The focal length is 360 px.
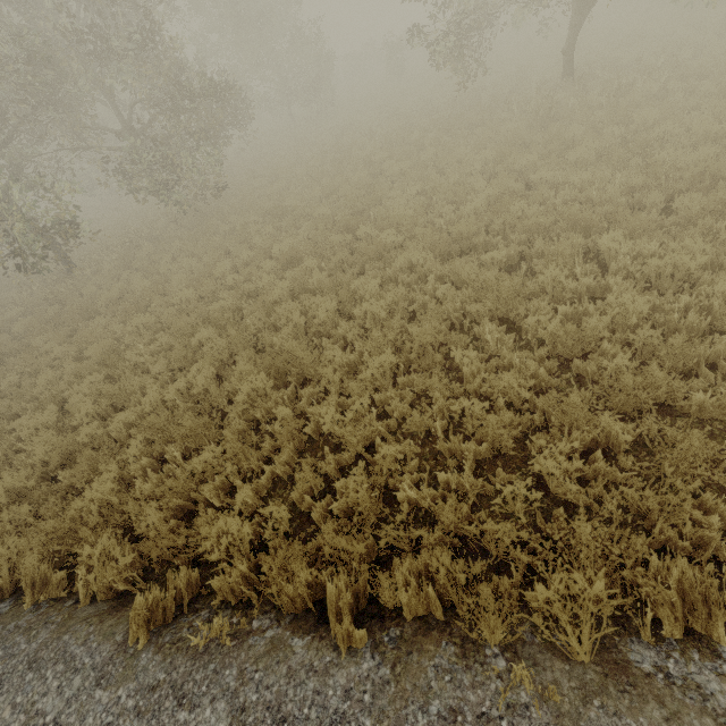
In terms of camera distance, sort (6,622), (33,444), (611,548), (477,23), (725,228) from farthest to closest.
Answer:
(477,23)
(33,444)
(725,228)
(6,622)
(611,548)

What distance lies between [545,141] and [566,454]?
9.93 meters

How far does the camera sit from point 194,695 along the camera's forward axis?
10.3 ft

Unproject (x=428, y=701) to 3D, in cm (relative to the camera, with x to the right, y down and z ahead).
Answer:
(48, 251, 269)

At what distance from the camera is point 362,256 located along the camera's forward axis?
8609 mm

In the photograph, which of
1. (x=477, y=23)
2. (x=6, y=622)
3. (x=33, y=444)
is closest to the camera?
(x=6, y=622)

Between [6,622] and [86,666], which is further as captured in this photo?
[6,622]

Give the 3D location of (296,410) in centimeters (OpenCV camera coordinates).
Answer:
(-108, 77, 591)

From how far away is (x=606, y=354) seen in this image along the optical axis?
15.7 feet

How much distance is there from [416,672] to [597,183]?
8.58m

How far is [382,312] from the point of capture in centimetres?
643

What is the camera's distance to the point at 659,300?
525 centimetres

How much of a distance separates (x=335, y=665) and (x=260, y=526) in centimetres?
202

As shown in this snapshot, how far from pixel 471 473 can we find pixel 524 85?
17.8m

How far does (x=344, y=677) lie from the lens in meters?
2.95

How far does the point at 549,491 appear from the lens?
3969mm

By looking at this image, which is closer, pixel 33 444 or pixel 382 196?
pixel 33 444

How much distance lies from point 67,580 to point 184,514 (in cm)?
172

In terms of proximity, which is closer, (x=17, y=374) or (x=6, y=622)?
(x=6, y=622)

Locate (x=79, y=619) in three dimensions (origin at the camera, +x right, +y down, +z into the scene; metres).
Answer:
(-3.23, 2.93, 4.14)

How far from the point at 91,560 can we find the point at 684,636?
601 centimetres

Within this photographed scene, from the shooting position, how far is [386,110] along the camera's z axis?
20.8 m

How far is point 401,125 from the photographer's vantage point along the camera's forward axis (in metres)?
16.7
